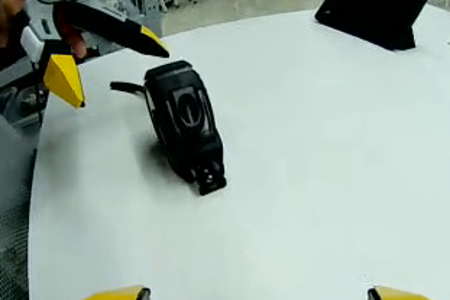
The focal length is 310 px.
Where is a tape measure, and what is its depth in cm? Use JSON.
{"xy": [187, 122], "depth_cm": 23.0}
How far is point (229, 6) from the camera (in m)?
3.882
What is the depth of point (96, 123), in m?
0.344
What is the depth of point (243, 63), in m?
0.455
